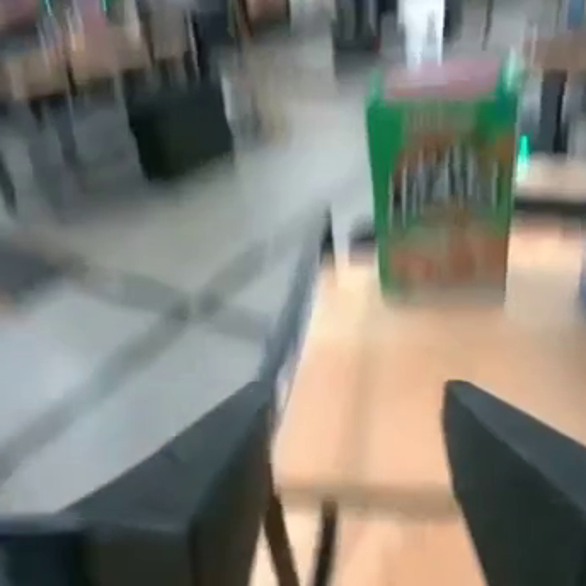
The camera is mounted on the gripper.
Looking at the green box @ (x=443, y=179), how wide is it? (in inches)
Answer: I'd put it at 2.9 inches.
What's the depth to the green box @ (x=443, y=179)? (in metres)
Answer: The camera is 0.289 metres from the green box @ (x=443, y=179).
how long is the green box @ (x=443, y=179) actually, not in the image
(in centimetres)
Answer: Approximately 12.4 centimetres.
